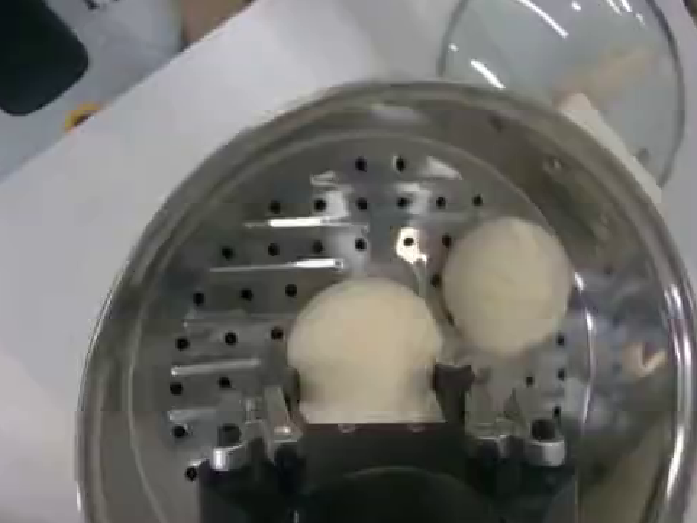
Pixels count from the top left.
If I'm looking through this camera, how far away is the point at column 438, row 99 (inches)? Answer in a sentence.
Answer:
From where the picture was taken, the point at column 438, row 99 is about 8.4 in away.
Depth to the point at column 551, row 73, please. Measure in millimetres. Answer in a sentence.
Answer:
The depth of the point at column 551, row 73 is 475 mm.
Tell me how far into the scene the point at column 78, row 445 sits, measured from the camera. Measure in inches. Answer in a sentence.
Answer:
The range from the camera to the point at column 78, row 445 is 6.6 in.
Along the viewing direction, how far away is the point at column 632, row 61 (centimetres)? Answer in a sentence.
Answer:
Measured from the camera, the point at column 632, row 61 is 41.3 cm away.
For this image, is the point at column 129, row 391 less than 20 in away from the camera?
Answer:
yes
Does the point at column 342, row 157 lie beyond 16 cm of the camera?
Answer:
yes
